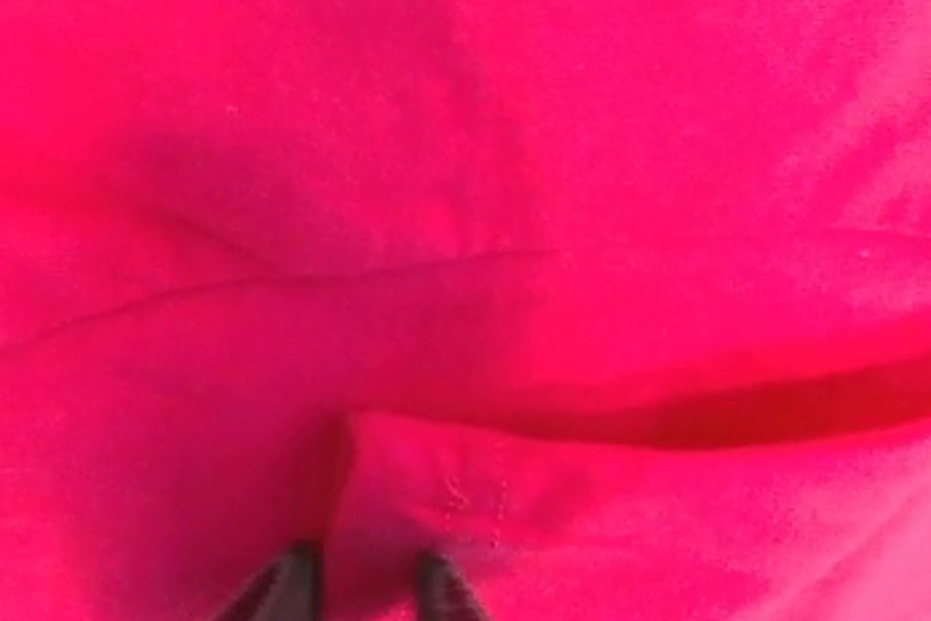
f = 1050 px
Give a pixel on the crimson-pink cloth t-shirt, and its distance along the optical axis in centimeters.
410,204, 12.5 cm
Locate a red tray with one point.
No red tray in view.
